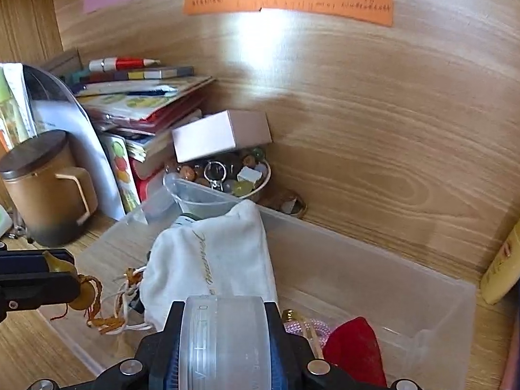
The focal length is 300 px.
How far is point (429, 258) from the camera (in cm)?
25.9
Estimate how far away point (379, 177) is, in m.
0.258
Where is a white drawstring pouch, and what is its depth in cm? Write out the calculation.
Position in the image: (216, 254)
Edge pixels: (142, 279), (267, 249)
Size in pixels = sqrt((267 - 142)**2 + (279 - 249)**2) = 129 px
Physical size ~ 9.0 cm
Distance = focal length * physical size / size in pixels = 300 * 9.0 / 129 = 20.9 cm
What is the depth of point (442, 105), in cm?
17.9
